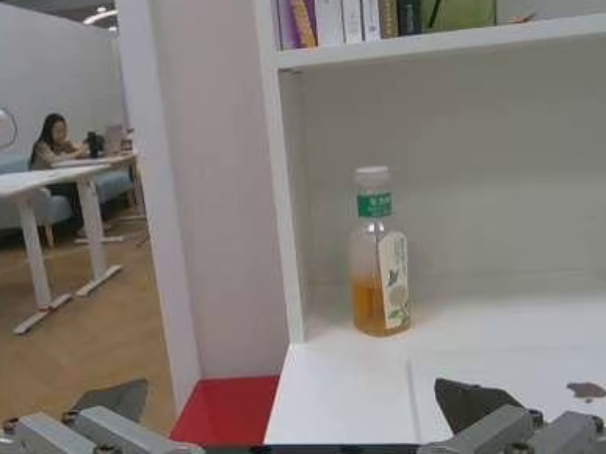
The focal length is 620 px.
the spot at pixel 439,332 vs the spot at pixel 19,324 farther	The spot at pixel 19,324
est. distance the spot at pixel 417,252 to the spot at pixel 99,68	611.7 cm
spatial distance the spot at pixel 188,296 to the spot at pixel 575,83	66.1 cm
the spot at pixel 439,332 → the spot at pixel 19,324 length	298.7 cm
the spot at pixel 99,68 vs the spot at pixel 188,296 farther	The spot at pixel 99,68
